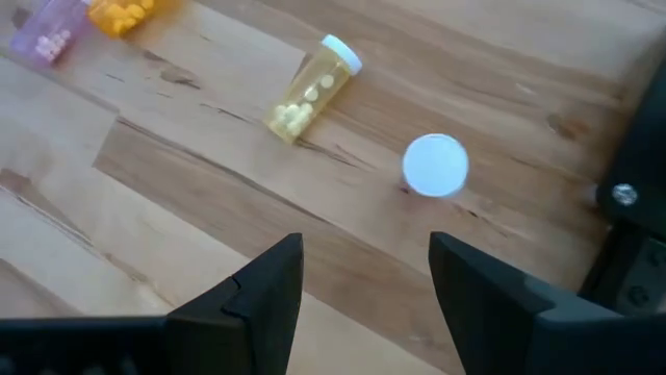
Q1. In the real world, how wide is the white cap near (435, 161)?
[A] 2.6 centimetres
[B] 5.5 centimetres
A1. A

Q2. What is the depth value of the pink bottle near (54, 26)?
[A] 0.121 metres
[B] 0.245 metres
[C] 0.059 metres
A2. B

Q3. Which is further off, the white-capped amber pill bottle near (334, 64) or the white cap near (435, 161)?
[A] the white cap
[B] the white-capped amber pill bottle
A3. B

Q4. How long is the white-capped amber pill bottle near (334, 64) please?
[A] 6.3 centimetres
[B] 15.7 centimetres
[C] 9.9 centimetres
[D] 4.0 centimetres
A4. A

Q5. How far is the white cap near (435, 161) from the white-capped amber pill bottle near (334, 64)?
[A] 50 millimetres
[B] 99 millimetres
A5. B

